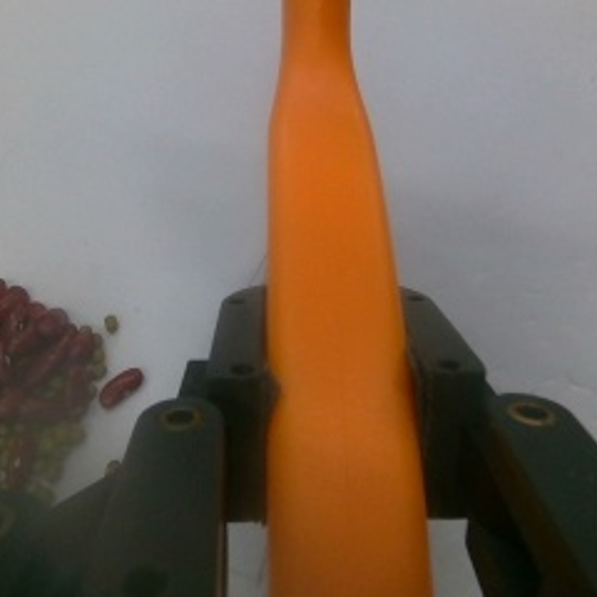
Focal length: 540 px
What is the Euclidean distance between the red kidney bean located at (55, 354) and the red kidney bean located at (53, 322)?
Straight line: 1.2 centimetres.
